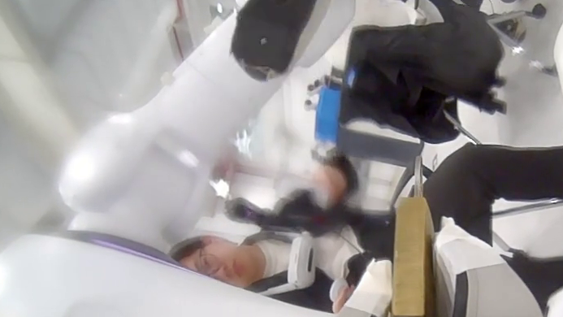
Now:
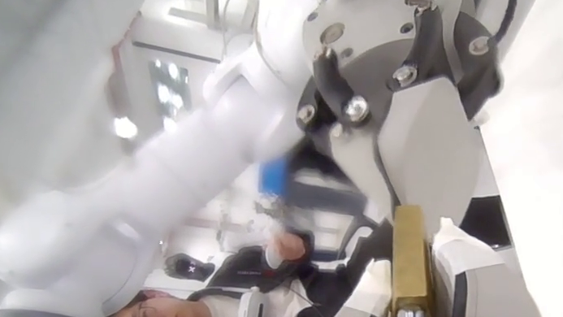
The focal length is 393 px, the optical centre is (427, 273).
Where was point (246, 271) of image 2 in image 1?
[297, 215]
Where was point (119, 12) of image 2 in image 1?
out of view
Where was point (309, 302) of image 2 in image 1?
[359, 249]
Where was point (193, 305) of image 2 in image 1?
[249, 249]
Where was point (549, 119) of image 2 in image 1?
out of view
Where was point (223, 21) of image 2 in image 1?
out of view
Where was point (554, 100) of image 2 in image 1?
out of view
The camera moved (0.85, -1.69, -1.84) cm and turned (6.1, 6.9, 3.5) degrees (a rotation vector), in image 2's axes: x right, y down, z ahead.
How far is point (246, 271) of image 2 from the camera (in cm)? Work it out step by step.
In image 1: (297, 215)
Lens distortion: small
With the camera's turn undone = (297, 215) rotated by (-6.1, -6.9, -3.5) degrees = (241, 265)
Disparity in y = 265 − 271 = -6 px, too small to triangulate
Depth by eye ≈ 117.7 cm
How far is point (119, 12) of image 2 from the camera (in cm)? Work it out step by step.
In image 1: out of view, so can't triangulate
Depth by eye ≈ 396.6 cm
